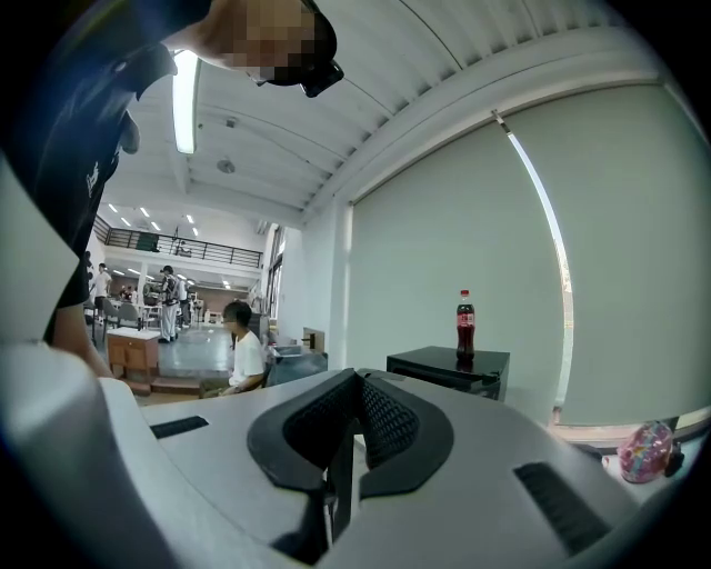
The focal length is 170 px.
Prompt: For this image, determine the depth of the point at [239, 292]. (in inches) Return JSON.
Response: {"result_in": 206.1}

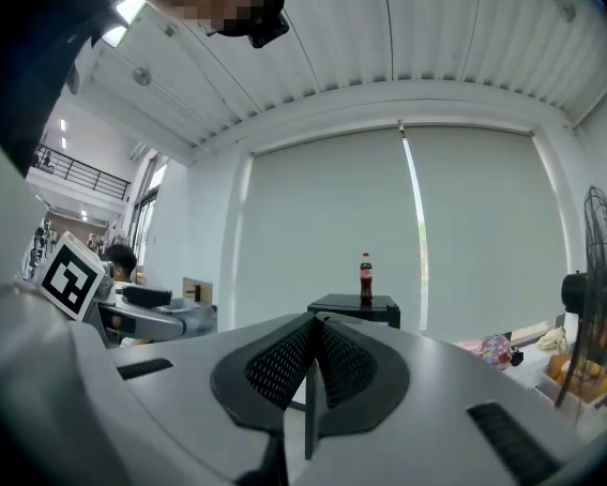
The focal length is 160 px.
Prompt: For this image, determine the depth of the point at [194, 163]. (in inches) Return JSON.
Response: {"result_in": 83.1}

